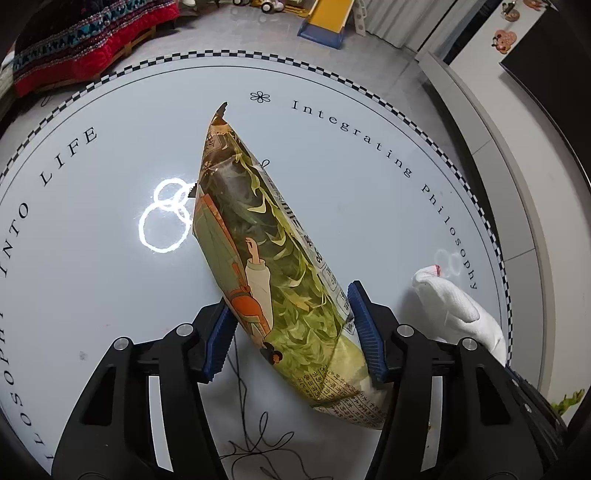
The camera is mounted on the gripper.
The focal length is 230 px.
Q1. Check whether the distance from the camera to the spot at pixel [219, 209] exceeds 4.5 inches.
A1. No.

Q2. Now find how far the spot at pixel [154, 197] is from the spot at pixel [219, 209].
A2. 4.1 inches.

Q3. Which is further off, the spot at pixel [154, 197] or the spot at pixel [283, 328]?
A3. The spot at pixel [154, 197].

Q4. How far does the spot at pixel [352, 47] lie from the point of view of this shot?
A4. 61.5 inches.

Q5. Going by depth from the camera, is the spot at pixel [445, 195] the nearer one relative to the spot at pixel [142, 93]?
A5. No.

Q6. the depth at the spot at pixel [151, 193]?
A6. 5.8 inches.

